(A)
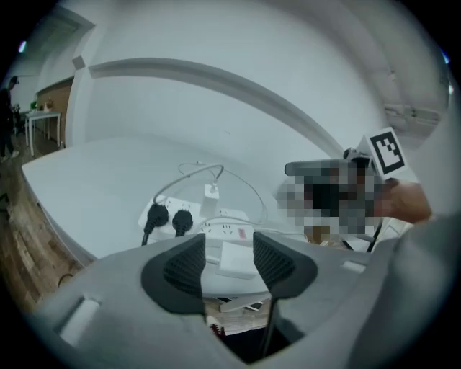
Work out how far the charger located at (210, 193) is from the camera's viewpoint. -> 8.0 in
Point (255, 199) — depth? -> 18.4 in
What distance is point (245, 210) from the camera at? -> 14.0 in
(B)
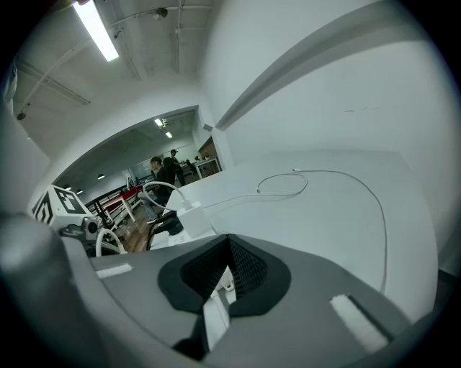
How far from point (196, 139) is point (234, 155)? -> 128.5 in
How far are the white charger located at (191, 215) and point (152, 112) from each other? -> 113.3 in
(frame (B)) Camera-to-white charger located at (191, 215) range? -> 6.9 in
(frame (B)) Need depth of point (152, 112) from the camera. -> 73.1 in
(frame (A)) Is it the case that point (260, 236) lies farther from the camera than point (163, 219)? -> No
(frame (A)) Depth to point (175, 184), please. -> 12.9 in
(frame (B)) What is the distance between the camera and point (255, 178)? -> 19.0 in
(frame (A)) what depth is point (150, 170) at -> 13.4 in
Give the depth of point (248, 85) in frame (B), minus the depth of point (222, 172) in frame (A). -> 11.7 in
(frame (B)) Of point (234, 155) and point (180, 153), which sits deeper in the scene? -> Point (180, 153)
